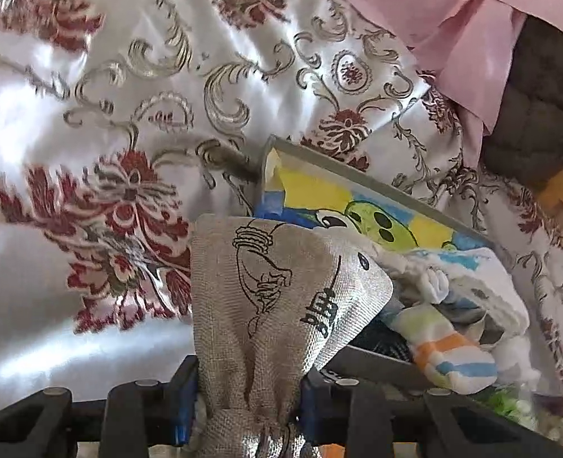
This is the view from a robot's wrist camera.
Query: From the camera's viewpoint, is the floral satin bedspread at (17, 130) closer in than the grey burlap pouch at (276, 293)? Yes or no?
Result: No
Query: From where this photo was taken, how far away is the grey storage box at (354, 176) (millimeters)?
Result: 486 mm
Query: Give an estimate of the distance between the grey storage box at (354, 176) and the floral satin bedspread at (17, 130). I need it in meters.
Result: 0.360 m
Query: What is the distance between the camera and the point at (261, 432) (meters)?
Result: 0.114 m
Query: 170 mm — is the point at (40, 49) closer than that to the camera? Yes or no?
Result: No
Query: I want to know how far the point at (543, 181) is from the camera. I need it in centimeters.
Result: 72.0 cm
